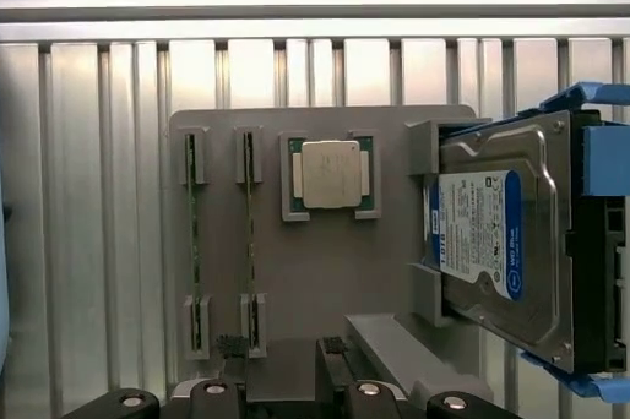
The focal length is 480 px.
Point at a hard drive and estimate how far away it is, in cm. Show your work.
Location: (526, 206)
Endpoints: (521, 347), (535, 109)
Size in pixels = √((535 − 521)² + (347 − 109)²) = 238 px
Real size ≈ 10.4 cm
Distance from the camera = focal length × real size ÷ size in pixels = 480 × 10.4 ÷ 238 = 21.0 cm
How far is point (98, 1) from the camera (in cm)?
32.3
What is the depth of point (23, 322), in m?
0.325
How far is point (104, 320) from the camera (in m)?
0.328
